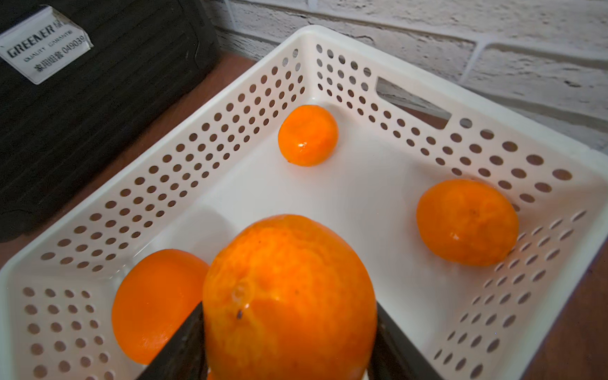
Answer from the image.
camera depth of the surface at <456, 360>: 0.15 meters
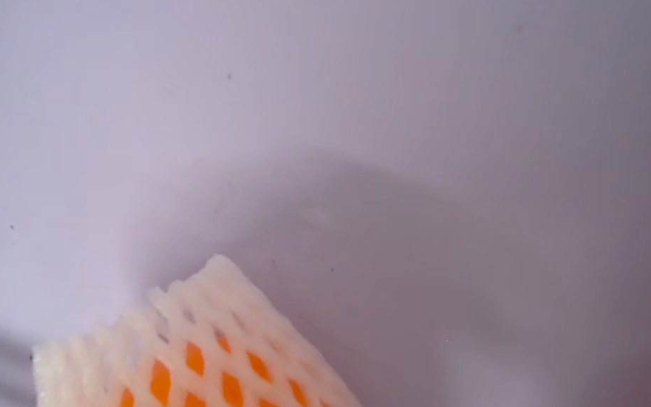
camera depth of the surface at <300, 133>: 0.13 meters
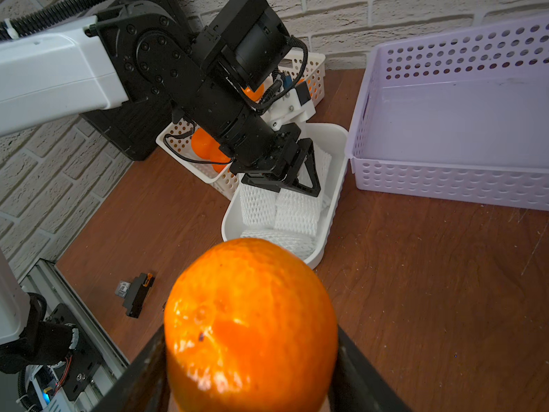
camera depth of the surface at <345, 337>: 0.09 meters
